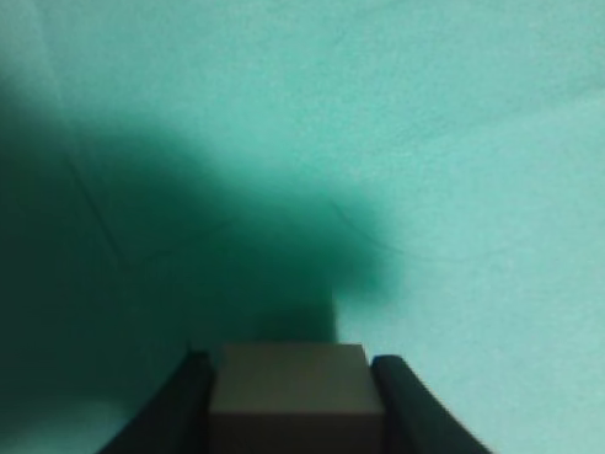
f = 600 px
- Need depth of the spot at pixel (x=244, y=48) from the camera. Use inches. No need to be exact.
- About 5 in
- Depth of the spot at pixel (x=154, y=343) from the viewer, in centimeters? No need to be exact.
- About 13 cm
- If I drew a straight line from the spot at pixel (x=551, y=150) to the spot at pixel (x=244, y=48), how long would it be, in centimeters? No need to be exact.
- About 7 cm
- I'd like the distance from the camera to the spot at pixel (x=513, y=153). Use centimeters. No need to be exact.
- About 14 cm
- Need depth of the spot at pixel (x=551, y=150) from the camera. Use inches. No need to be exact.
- About 6 in
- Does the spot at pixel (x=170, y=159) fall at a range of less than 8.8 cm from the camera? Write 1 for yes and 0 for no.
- 0
